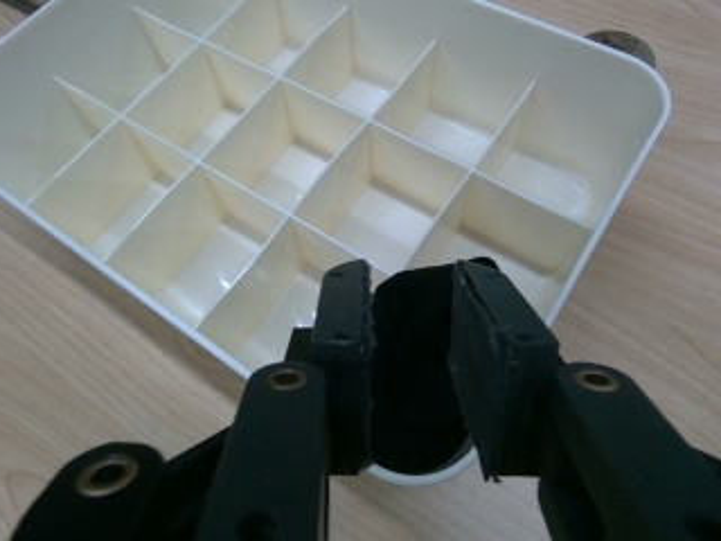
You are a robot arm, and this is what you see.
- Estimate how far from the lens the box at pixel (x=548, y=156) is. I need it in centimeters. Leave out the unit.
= 27.3
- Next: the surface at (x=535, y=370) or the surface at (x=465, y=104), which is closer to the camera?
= surface at (x=535, y=370)
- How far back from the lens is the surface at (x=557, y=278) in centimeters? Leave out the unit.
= 24.0
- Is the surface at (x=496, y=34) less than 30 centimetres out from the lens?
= yes
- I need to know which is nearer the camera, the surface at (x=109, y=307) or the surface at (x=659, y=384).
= surface at (x=659, y=384)
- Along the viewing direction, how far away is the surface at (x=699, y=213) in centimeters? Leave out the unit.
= 25.5
